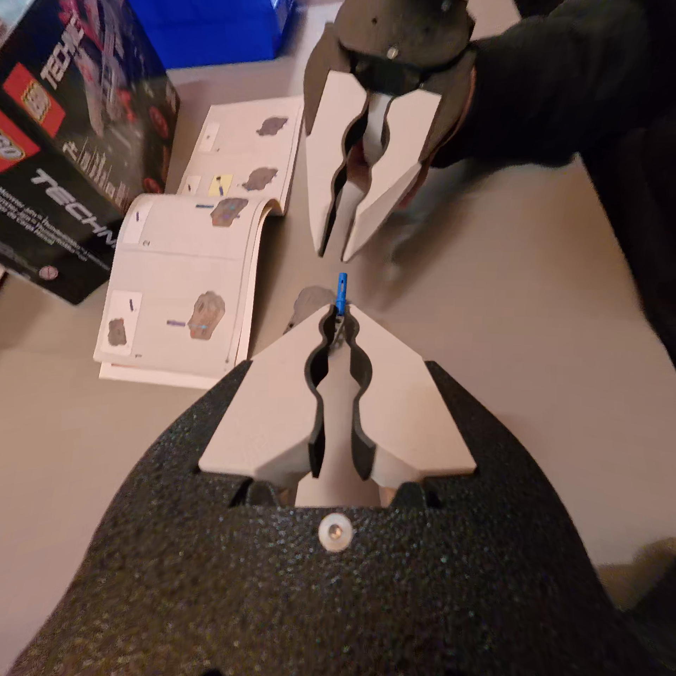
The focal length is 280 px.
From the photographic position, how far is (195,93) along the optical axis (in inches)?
15.44

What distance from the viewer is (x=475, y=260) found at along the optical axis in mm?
242

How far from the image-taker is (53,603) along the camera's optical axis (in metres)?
0.176

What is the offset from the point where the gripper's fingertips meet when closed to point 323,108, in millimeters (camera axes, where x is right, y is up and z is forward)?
(-8, 114, 5)

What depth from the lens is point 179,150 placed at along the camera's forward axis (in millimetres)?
346

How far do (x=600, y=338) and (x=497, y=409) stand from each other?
0.094 m

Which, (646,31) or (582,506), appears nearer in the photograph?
(582,506)

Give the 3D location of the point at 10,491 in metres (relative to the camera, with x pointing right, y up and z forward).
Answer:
(-0.238, -0.111, 0.206)

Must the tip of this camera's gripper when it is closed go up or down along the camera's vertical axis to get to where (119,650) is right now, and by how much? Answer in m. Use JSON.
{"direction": "down", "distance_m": 0.056}

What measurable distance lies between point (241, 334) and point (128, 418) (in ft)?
0.352

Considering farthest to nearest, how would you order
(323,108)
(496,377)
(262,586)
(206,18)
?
(206,18), (496,377), (323,108), (262,586)

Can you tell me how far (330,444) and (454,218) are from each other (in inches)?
8.89

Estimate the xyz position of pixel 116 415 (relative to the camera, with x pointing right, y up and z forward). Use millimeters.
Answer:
(-173, -61, 221)

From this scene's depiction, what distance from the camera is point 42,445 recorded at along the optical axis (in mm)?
218

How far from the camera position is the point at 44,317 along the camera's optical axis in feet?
0.875

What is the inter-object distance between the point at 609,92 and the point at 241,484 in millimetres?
381

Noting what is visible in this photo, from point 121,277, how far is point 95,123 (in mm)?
126

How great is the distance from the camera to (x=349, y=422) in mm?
201

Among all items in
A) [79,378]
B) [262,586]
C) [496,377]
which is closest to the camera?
[262,586]

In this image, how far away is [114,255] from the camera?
0.872ft

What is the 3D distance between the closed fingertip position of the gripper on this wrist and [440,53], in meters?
0.151

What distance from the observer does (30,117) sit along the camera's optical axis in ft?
0.598

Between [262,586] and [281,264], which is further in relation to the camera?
[281,264]

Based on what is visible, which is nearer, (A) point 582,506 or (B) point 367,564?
(B) point 367,564

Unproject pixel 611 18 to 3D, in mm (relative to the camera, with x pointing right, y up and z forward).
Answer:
(212, 248, 220)

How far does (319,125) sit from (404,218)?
0.434ft

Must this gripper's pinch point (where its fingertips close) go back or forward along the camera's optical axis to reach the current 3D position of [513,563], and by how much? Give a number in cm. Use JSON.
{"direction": "back", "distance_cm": 10.6}
